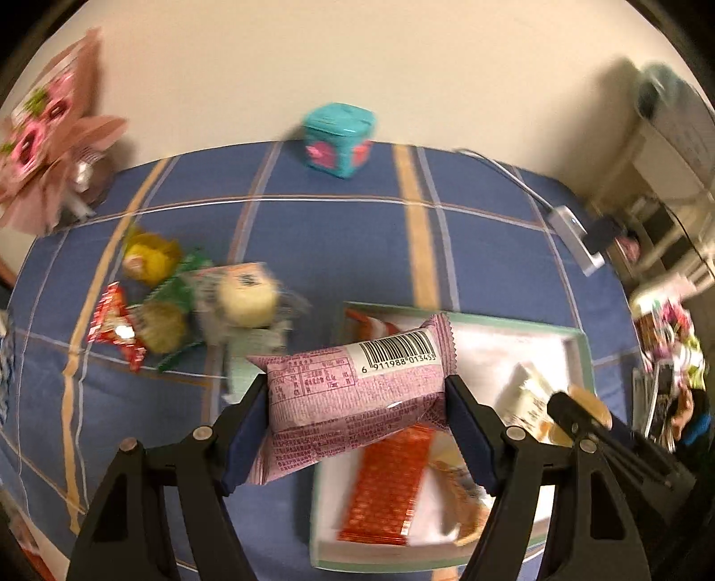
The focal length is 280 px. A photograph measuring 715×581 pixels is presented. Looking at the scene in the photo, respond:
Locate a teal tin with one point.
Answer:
[337,138]

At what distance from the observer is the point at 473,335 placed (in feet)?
0.858

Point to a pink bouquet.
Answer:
(49, 151)

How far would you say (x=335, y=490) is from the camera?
0.191 meters

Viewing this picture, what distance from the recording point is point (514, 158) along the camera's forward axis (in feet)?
1.349

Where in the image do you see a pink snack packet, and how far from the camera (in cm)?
(358, 393), 9.5 cm

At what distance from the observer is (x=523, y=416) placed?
20.8 cm

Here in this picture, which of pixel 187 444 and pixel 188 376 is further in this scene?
pixel 188 376

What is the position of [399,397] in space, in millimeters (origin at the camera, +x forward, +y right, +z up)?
(94, 15, -33)

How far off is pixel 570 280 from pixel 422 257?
243 millimetres

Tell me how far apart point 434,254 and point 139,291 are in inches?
13.94

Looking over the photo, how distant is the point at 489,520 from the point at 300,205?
341 millimetres

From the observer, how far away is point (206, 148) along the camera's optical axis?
0.376m

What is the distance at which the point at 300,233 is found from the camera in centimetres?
29.9

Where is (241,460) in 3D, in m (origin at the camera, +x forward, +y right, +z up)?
(0.069, -0.035, -0.046)

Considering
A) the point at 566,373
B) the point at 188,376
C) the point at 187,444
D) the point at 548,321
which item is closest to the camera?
the point at 187,444

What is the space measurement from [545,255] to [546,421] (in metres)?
0.239

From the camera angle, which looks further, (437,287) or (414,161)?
(414,161)

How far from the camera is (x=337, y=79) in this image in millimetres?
302

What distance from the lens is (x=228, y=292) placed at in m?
0.206
